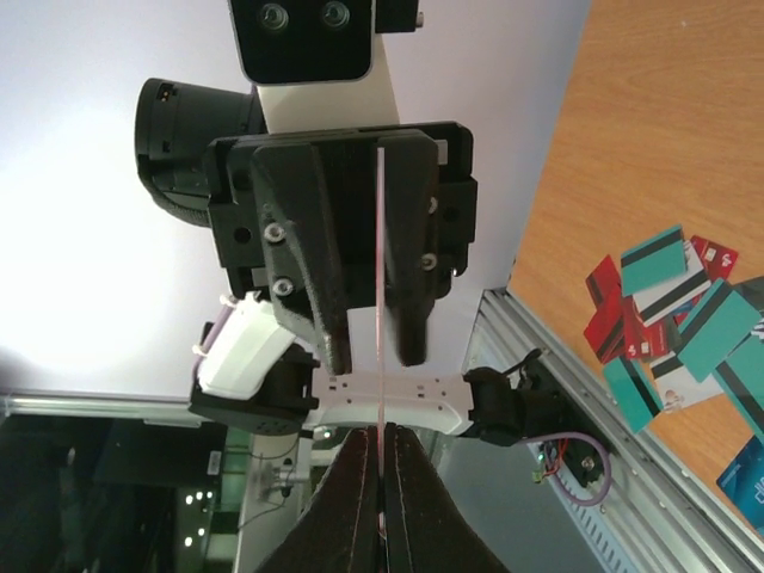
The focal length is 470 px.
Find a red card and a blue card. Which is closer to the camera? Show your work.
Red card: at (603, 279), depth ≈ 57.1 cm
Blue card: at (653, 262), depth ≈ 49.5 cm
Comparison: 49.5 < 57.1
Answer: blue card
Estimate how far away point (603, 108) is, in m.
0.600
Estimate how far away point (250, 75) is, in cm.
15.3
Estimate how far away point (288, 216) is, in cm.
12.8
